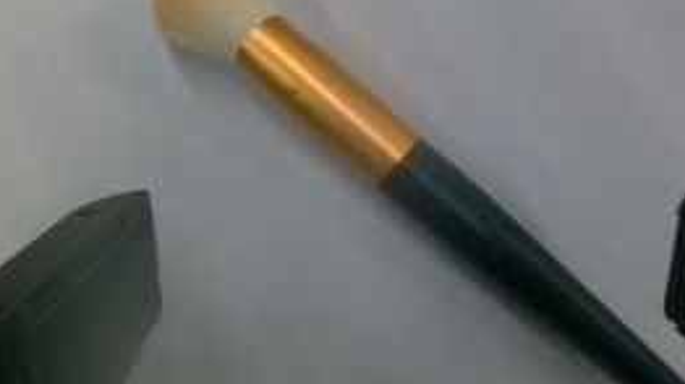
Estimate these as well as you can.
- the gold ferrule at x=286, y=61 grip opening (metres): 0.015
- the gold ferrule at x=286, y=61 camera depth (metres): 0.134
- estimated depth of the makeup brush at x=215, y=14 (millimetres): 132
